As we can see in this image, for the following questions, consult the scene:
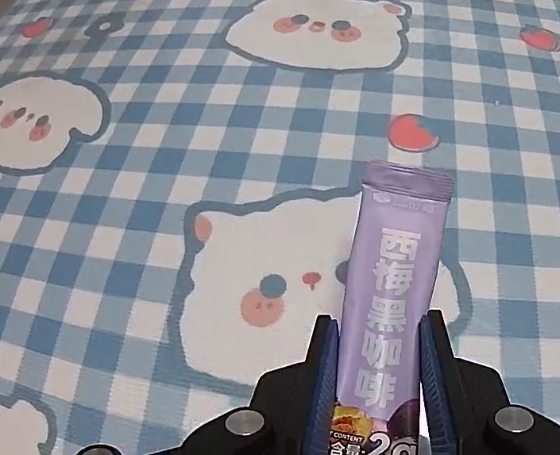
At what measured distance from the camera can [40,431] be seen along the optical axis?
15.7 cm

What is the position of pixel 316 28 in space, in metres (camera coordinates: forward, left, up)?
(0.260, -0.018, 0.112)

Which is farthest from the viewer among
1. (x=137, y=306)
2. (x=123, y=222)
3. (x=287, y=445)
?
(x=123, y=222)

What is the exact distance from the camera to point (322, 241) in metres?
0.185

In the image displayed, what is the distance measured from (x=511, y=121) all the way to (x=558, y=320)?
0.101 meters

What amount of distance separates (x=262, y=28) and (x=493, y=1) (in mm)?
147

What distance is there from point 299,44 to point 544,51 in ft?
0.457

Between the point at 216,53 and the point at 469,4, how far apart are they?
157 millimetres

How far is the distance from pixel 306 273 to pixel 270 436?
0.347ft

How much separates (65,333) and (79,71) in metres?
0.164

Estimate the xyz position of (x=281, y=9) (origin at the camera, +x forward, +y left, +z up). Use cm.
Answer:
(27.6, 0.3, 13.1)

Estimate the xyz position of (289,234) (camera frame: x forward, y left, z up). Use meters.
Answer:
(0.189, -0.004, -0.003)

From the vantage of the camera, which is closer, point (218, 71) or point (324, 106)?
point (324, 106)

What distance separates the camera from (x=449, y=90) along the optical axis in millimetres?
222

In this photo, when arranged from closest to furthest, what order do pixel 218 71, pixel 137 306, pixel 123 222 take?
1. pixel 137 306
2. pixel 123 222
3. pixel 218 71

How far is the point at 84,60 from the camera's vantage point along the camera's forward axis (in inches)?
10.77

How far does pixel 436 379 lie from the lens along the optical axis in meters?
0.088

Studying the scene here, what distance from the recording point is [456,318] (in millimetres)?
161

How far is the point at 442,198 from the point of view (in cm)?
14.3

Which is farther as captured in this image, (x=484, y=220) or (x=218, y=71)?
(x=218, y=71)

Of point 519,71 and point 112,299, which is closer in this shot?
point 112,299

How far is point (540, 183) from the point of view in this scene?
18.7 centimetres

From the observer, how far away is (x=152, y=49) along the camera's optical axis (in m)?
0.268
